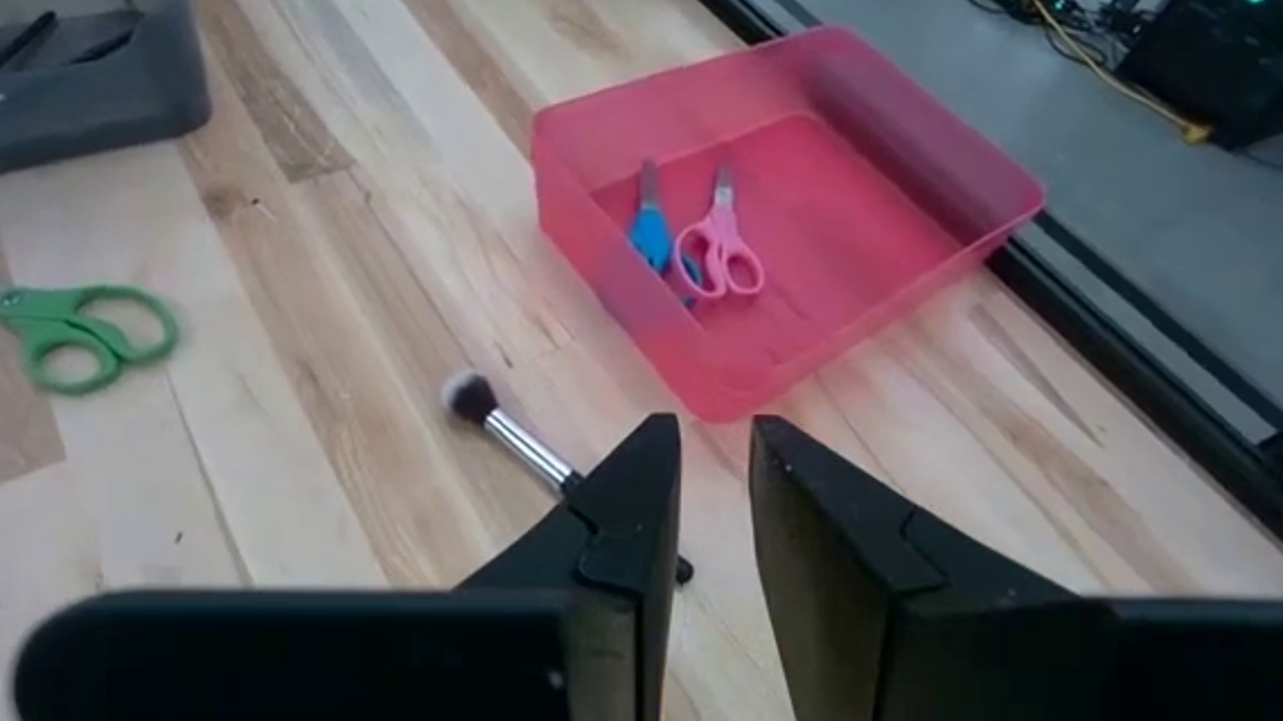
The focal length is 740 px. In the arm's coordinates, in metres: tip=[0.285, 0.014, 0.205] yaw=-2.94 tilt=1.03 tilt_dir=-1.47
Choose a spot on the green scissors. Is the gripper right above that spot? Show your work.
Green scissors: at (43, 316)
Going straight down, the gripper lands at: (577, 718)
Offset right in the image ≈ -0.254 m
Offset up in the image ≈ 0.150 m
Image right, in the arm's axes = (cos(yaw), sin(yaw)) = (cos(-2.94), sin(-2.94)) = (-0.980, -0.200)
Image up, in the arm's axes = (-sin(yaw), cos(yaw)) = (0.200, -0.980)
Move = offset right × image right + offset up × image up = -0.254 × (-0.980, -0.200) + 0.150 × (0.200, -0.980) = (0.279, -0.096) m
Target = tip + move = (0.285, 0.014) + (0.279, -0.096) = (0.564, -0.082) m
Distance to move = √(0.279² + (-0.096)²) = 0.295 m
Lined up (within 0.02 m)? 0.295 ≥ 0.02, so no
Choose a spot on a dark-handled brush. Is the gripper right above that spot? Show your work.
Dark-handled brush: at (470, 397)
Going straight down, the gripper lands at: (577, 718)
Offset right in the image ≈ -0.060 m
Offset up in the image ≈ 0.128 m
Image right, in the arm's axes = (cos(yaw), sin(yaw)) = (cos(-2.94), sin(-2.94)) = (-0.980, -0.200)
Image up, in the arm's axes = (-sin(yaw), cos(yaw)) = (0.200, -0.980)
Move = offset right × image right + offset up × image up = -0.060 × (-0.980, -0.200) + 0.128 × (0.200, -0.980) = (0.084, -0.113) m
Target = tip + move = (0.285, 0.014) + (0.084, -0.113) = (0.369, -0.099) m
Distance to move = √(0.084² + (-0.113)²) = 0.141 m
Lined up (within 0.02 m)? 0.141 ≥ 0.02, so no
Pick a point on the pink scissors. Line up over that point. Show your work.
Pink scissors: at (729, 262)
Going straight down, the gripper lands at: (577, 718)
Offset right in the image ≈ 0.074 m
Offset up in the image ≈ 0.241 m
Image right, in the arm's axes = (cos(yaw), sin(yaw)) = (cos(-2.94), sin(-2.94)) = (-0.980, -0.200)
Image up, in the arm's axes = (-sin(yaw), cos(yaw)) = (0.200, -0.980)
Move = offset right × image right + offset up × image up = 0.074 × (-0.980, -0.200) + 0.241 × (0.200, -0.980) = (-0.024, -0.251) m
Target = tip + move = (0.285, 0.014) + (-0.024, -0.251) = (0.261, -0.237) m
Distance to move = √((-0.024)² + (-0.251)²) = 0.252 m
Already lined up (within 0.02 m)? 0.252 ≥ 0.02, so no
